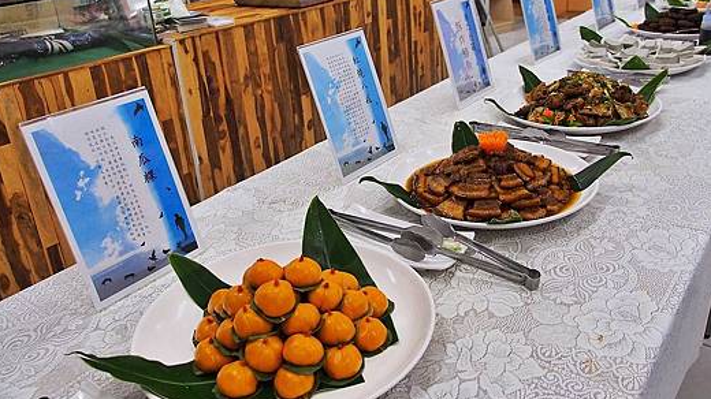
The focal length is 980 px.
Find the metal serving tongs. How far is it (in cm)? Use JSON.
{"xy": [432, 246], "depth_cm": 147.6}
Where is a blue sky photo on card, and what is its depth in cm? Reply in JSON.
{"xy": [115, 193], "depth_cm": 140.9}
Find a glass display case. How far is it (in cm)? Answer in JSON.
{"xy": [60, 29], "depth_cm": 235.6}
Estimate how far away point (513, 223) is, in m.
1.52
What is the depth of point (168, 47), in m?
2.65
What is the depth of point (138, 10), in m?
2.52
